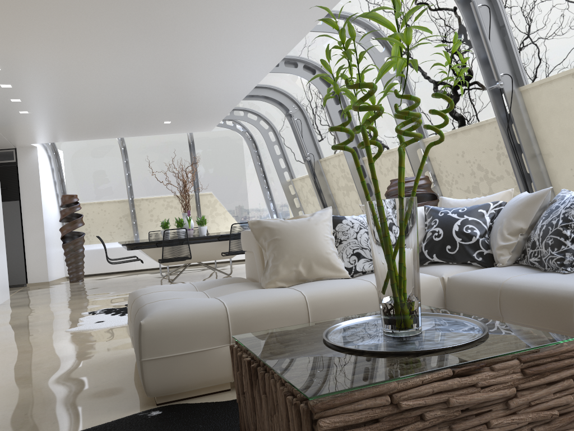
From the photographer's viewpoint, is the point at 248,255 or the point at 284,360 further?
the point at 248,255

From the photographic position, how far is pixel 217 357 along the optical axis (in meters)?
2.61

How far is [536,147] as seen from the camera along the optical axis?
184 inches

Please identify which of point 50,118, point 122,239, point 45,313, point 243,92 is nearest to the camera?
point 45,313

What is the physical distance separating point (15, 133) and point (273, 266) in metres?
7.81

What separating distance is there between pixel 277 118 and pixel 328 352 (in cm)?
857

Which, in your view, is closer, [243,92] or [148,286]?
[243,92]

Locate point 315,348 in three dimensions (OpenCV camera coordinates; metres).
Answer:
(0.10, 0.48, 1.81)

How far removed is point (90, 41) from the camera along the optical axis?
5.10 m

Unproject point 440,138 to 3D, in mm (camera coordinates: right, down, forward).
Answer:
(576, -289, 1867)

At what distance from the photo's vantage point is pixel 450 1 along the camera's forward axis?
4949 millimetres

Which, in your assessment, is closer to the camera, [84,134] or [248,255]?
[248,255]

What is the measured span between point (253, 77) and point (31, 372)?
474 cm

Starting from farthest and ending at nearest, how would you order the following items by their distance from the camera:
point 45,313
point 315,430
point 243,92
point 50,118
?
1. point 50,118
2. point 243,92
3. point 45,313
4. point 315,430

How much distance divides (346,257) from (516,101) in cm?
254

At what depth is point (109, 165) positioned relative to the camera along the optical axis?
11.6 meters

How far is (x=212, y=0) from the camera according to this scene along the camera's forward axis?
14.5 feet

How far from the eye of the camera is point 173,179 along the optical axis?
11.9m

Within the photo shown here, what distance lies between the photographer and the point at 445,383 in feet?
4.74

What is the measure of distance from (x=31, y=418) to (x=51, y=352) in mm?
1576

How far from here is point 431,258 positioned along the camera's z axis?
3.44 meters

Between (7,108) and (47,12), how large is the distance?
3568mm

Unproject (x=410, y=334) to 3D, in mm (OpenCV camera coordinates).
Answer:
(462, 443, 1857)
